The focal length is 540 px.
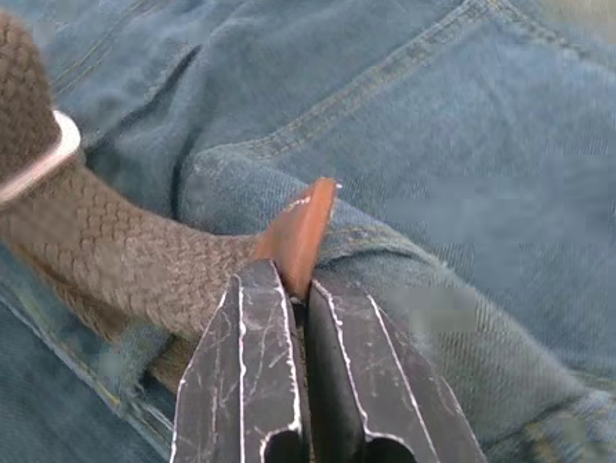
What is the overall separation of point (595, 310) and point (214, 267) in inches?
4.74

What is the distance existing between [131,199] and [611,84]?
0.187 m

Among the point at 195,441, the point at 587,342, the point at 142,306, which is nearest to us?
the point at 195,441

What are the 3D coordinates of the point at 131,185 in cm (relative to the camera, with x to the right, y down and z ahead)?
(-5.9, -1.5, 17.6)

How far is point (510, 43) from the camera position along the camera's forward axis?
227 millimetres

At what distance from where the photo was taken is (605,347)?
0.168 m

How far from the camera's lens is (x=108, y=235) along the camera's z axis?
0.142m

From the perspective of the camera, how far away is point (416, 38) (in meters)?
0.223

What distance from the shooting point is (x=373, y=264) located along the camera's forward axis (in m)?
0.133

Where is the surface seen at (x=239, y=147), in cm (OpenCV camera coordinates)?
(-2.4, -2.9, 18.7)

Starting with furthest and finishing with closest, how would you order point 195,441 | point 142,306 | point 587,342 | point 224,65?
point 224,65, point 587,342, point 142,306, point 195,441

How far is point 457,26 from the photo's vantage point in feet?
0.750

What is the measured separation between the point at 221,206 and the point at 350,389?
10.9cm

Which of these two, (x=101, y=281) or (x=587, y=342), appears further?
(x=587, y=342)

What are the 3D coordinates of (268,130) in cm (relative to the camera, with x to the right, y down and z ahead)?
(-1.4, -3.6, 19.4)

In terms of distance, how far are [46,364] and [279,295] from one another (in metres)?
0.098

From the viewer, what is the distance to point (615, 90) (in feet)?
0.716

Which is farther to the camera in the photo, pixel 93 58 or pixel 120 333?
pixel 93 58

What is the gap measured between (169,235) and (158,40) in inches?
4.19

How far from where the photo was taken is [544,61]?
8.78 inches

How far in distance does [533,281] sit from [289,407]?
136 millimetres

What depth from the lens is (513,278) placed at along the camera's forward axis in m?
0.176

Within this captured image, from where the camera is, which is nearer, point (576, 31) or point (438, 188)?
point (438, 188)
